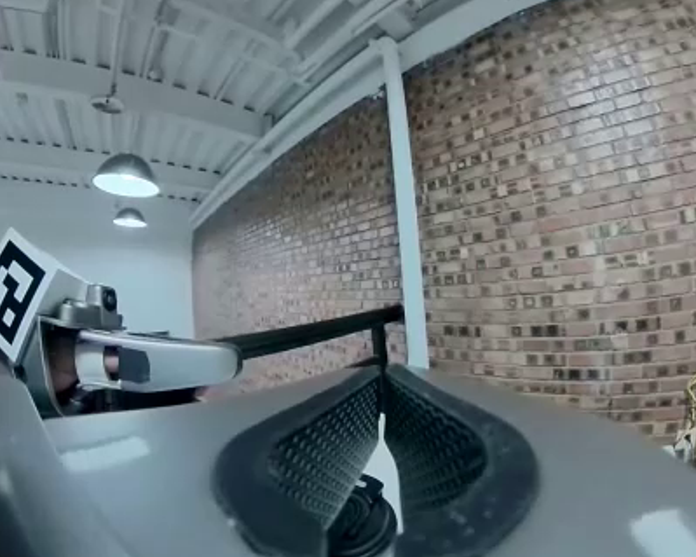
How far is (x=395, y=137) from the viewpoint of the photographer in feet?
3.75

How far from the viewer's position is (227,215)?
10.630ft

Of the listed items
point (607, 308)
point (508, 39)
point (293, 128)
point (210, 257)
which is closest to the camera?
point (607, 308)

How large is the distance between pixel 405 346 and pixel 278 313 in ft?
4.26

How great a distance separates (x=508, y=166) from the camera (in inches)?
35.16

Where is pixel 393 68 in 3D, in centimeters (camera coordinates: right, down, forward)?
(20.9, -111.3, 111.5)

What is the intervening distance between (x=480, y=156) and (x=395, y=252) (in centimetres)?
64.1

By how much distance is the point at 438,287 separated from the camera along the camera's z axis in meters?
1.19

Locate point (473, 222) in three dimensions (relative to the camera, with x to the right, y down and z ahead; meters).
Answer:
(0.548, -0.239, 1.039)

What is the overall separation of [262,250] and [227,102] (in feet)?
4.80

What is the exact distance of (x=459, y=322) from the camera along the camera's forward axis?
1.12 metres

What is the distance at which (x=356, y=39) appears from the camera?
1.40 meters

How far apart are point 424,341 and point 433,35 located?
1.61 meters

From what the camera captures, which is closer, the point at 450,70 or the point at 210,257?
the point at 450,70

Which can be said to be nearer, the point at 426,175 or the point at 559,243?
the point at 559,243

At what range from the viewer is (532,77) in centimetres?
73.8

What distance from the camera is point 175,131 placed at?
2.47 metres

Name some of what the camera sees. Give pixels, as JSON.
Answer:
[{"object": "cup", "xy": [354, 542]}]
